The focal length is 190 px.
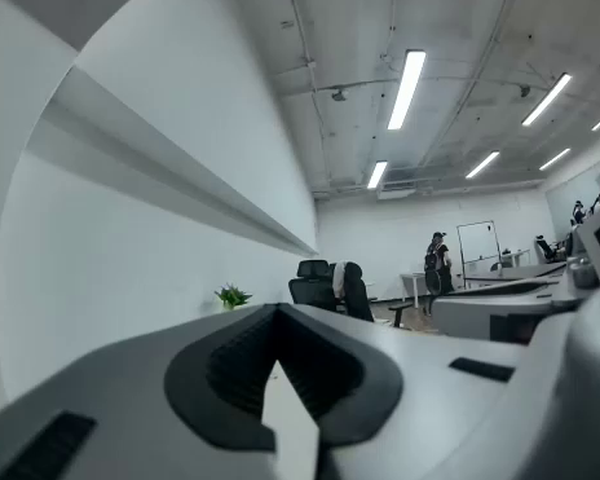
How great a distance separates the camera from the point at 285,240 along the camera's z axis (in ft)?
7.687

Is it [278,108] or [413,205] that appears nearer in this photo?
[278,108]

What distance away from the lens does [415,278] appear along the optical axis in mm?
4325

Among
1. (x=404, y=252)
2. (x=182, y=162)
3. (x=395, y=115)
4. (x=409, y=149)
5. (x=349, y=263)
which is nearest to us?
(x=182, y=162)

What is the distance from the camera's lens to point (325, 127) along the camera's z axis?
2.784 metres

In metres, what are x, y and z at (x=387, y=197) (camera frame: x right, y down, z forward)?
(2.305, -1.068, 4.906)

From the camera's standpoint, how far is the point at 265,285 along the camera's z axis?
5.292 ft

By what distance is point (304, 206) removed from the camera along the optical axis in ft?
10.317

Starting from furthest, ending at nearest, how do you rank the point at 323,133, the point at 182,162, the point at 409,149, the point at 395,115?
the point at 409,149, the point at 323,133, the point at 395,115, the point at 182,162

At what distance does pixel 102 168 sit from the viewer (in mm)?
350

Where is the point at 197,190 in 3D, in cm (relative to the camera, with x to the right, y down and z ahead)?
(-46.4, -21.7, 78.9)

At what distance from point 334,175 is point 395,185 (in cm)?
166.8

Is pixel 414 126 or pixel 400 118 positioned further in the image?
pixel 414 126

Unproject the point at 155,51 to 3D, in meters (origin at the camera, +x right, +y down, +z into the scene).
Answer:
(-0.406, -0.540, 0.313)

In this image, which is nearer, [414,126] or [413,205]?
[414,126]

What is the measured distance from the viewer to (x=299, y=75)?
1609 millimetres

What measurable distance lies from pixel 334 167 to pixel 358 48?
2724 millimetres

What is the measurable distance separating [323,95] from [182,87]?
2.246 m

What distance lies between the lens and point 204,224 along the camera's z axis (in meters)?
0.847

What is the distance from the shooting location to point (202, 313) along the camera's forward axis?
31.35 inches

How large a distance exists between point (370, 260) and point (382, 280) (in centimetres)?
57.1

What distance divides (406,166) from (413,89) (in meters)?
2.947

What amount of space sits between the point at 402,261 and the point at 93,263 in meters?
5.566
